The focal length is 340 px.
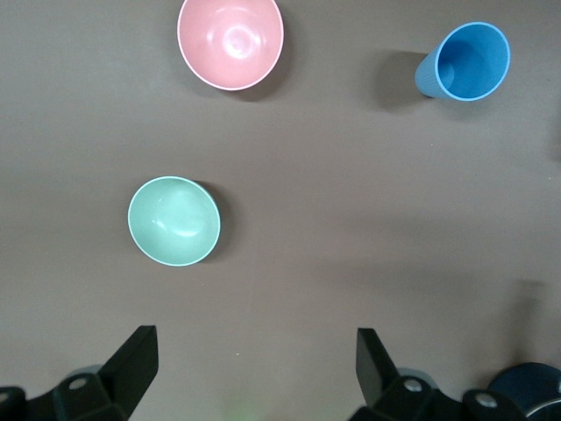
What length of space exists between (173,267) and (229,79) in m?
0.311

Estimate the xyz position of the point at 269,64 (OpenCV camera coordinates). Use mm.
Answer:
(-18, -196, 449)

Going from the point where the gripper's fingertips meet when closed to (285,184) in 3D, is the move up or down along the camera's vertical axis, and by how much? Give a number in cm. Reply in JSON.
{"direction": "up", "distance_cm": 10.2}

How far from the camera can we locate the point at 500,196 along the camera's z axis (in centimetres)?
51.7

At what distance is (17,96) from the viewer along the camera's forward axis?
0.507 meters

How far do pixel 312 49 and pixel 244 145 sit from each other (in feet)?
0.549

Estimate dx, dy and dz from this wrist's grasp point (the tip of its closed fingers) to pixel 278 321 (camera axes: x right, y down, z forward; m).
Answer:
(0.003, 0.127, 0.415)

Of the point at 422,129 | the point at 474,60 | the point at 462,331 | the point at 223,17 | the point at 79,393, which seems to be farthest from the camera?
the point at 462,331

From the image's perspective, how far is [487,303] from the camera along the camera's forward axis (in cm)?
55.8

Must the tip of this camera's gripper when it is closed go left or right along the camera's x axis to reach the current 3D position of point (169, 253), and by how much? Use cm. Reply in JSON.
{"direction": "left", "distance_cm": 16.1}

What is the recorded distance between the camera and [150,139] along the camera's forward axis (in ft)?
1.694

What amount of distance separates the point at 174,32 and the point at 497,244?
1.921 ft

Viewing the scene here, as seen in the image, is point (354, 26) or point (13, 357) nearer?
point (354, 26)

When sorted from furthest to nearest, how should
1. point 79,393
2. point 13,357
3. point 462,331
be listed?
point 13,357
point 462,331
point 79,393

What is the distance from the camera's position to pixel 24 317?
595 millimetres

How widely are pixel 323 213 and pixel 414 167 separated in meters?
0.154

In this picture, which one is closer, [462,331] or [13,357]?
[462,331]

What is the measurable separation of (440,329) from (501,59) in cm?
41.9

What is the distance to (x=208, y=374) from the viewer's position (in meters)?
0.609

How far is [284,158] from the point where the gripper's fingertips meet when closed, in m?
0.379

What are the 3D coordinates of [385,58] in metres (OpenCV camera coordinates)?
(0.145, -0.218, 0.478)

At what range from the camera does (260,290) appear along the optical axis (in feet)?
1.861

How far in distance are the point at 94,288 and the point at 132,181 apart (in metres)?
0.204

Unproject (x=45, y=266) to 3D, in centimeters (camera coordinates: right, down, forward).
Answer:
(-40.4, 9.2, 57.0)

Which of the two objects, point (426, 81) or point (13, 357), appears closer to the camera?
point (426, 81)

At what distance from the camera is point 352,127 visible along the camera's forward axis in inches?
19.74

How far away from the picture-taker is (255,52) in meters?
0.474
